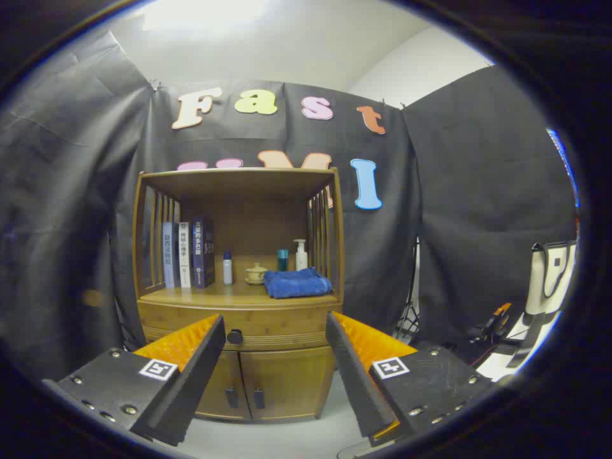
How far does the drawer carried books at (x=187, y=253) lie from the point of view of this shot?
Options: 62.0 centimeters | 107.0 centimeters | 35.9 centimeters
62.0 centimeters
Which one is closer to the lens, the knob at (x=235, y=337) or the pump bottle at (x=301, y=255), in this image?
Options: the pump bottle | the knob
the knob
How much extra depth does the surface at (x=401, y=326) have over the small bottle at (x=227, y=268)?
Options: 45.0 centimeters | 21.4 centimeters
45.0 centimeters
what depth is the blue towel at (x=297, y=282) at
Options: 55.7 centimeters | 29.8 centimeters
55.7 centimeters
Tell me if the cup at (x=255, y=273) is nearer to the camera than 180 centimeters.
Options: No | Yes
Yes
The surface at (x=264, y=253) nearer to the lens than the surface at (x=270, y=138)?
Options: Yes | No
Yes
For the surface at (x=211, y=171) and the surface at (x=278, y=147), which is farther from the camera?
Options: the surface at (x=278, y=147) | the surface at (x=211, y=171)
the surface at (x=278, y=147)
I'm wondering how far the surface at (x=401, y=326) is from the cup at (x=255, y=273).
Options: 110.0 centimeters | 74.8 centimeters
110.0 centimeters
